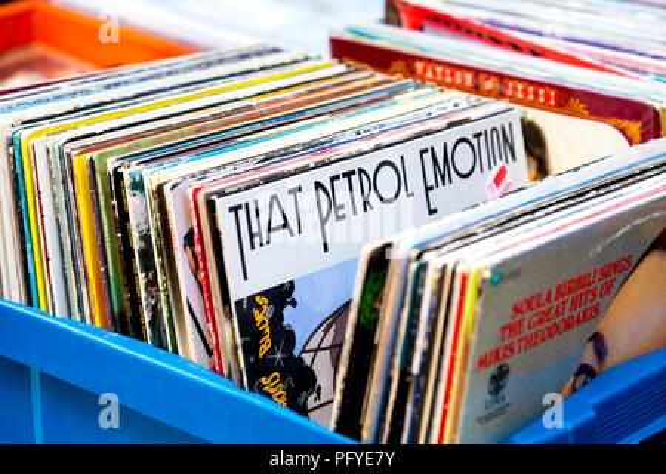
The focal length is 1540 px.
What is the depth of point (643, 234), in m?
1.314
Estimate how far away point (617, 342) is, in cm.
134.9
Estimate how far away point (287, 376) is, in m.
1.434
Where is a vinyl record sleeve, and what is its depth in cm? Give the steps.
Position in the image: (301, 248)
Endpoints: (230, 292), (499, 114)
Apparent size = √((499 - 230)² + (292 - 114)²) = 323 px
Physical size ≈ 28.5 cm
Depth = focal length · physical size / apparent size = 1540 · 28.5 / 323 = 135.9 cm
